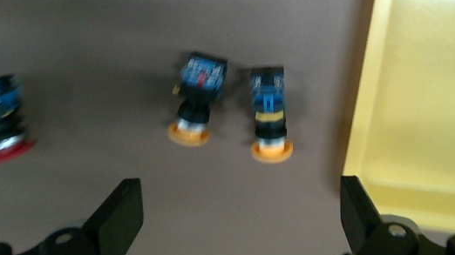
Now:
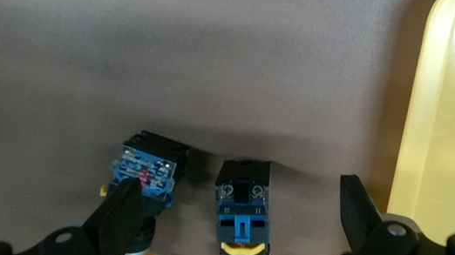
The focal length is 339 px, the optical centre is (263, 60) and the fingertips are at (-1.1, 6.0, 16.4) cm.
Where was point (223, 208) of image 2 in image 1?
[255, 92]
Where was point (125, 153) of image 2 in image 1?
[189, 62]
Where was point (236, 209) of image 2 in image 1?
[264, 92]
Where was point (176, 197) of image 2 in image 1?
[221, 94]
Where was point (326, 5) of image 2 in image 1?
out of view
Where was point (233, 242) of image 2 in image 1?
[263, 112]
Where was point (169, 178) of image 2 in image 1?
[219, 77]
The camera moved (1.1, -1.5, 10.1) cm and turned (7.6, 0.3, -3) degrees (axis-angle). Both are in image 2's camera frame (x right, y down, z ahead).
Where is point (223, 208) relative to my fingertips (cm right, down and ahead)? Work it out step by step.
Match in image 1: (255, 92)
Lens distortion: small
Corrected for the turn = (255, 92) rotated by (-7.6, -0.3, 3) degrees = (250, 138)
Shift in y = 138 - 208 = -70 px
Pixels from centre = 138 - 60 = 78 px
Depth = (focal length * move down - pixels from centre * move ahead) / shift = (339 * (-1.5) - 78 * 10.1) / (-70) = (-508.5 - 787.8) / (-70) = -1296.3 / (-70) = 18.5 cm
Right of the camera = (x - centre x) * depth / focal length = (223 - 263) * 18.5 / 339 = -2.2 cm
Down from the camera = (y - centre y) * depth / focal length = (208 - 60) * 18.5 / 339 = 8.1 cm
Offset = (right, down, depth) - fingertips = (-2.2, 8.1, 18.5) - (-1.1, 6.0, 16.4) = (-1.1, 2.1, 2.1) cm
Would the fingertips close on that exact spot? no
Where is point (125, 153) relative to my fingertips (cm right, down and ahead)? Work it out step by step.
Match in image 1: (189, 62)
Lens distortion: small
Corrected for the turn = (189, 62) rotated by (-7.6, -0.3, 3) degrees = (185, 103)
Shift in x = 185 - 125 = 60 px
Pixels from centre = 185 - 263 = -78 px
Depth = (focal length * move right - pixels from centre * move ahead) / shift = (339 * 1.1 - (-78) * 10.1) / 60 = (372.9 - (-787.8)) / 60 = 1160.7 / 60 = 19.3 cm
Right of the camera: about -8.0 cm
Down from the camera: about 5.4 cm
Offset = (right, down, depth) - fingertips = (-8.0, 5.4, 19.3) - (-1.1, 6.0, 16.4) = (-6.9, -0.6, 2.9) cm
Would the fingertips close on that exact spot? no
